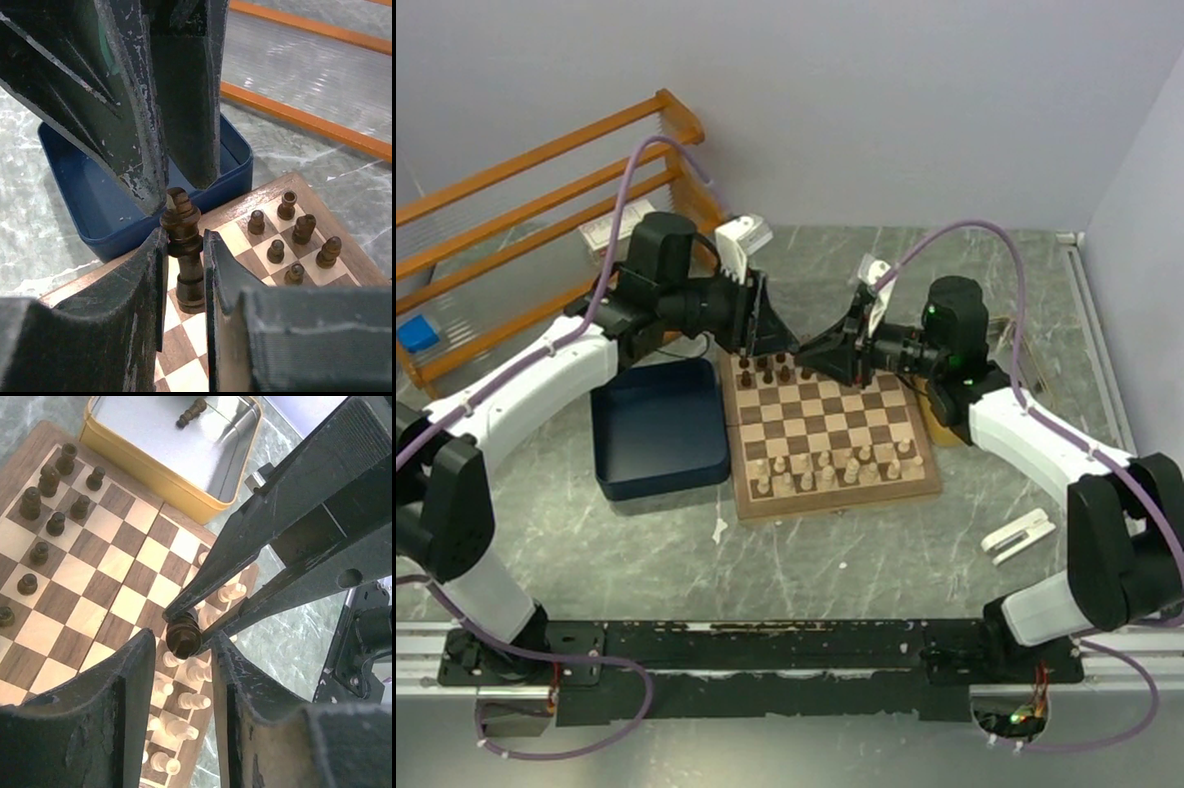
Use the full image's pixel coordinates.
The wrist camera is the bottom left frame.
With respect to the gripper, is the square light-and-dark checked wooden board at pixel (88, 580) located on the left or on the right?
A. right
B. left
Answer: B. left
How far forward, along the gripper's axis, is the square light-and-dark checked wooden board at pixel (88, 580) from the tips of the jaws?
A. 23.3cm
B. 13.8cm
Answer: B. 13.8cm
